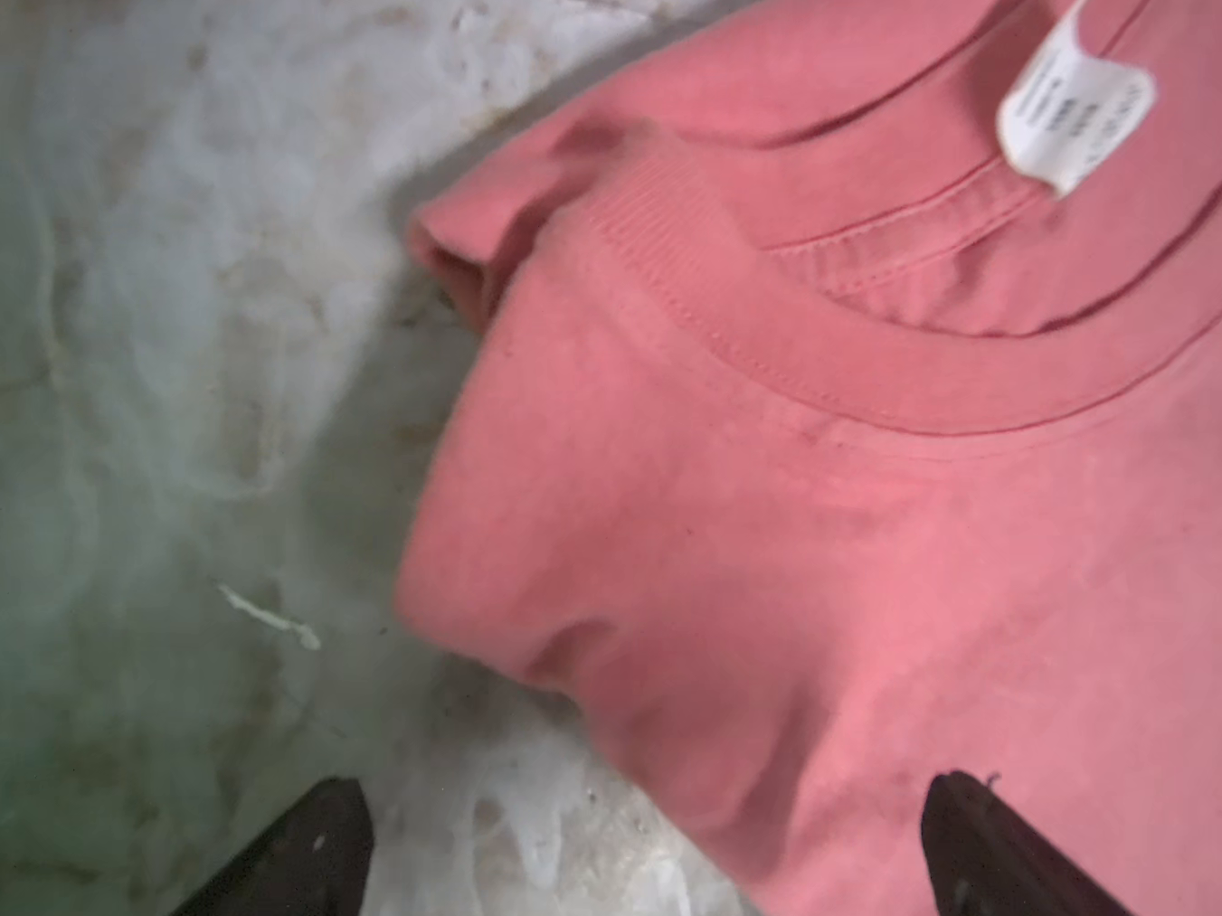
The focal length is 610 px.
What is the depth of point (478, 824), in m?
0.108
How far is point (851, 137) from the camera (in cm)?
11.6
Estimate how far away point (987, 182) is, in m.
0.121
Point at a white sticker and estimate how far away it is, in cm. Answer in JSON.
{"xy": [1081, 99], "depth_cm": 11.4}
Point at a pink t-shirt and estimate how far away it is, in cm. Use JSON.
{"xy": [924, 469], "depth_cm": 12.0}
